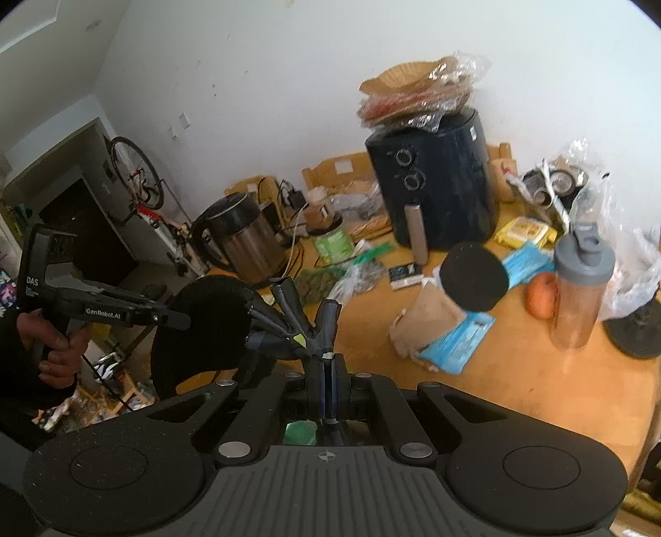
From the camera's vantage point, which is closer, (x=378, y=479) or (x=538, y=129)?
(x=378, y=479)

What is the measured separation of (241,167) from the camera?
4.716 ft

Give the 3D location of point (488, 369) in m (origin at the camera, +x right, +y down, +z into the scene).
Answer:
(0.241, 0.123, 0.406)

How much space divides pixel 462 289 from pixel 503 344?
11.1 centimetres

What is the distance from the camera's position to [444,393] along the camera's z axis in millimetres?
94

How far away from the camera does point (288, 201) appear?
47.64 inches

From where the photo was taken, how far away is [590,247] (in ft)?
0.807

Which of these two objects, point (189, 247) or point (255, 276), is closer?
point (255, 276)

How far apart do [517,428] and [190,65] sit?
167.4cm

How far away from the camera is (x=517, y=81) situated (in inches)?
21.61

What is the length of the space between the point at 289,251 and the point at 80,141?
12.238 ft

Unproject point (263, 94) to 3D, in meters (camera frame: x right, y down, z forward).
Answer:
(-0.253, -0.772, 1.059)

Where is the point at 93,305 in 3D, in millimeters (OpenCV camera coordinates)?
(-200, 16, 211)

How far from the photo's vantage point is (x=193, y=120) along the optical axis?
138.4cm

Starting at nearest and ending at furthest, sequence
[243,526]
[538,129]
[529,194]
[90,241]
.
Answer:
[243,526], [529,194], [538,129], [90,241]

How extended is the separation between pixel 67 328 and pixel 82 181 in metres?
4.967

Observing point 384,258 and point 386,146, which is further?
point 384,258

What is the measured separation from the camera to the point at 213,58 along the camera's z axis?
1024mm

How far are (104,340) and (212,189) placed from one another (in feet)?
4.954

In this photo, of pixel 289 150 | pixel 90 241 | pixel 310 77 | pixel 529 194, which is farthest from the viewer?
pixel 90 241

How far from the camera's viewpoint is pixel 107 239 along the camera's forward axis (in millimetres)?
3808

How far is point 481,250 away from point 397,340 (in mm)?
219

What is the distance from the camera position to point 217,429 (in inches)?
2.89
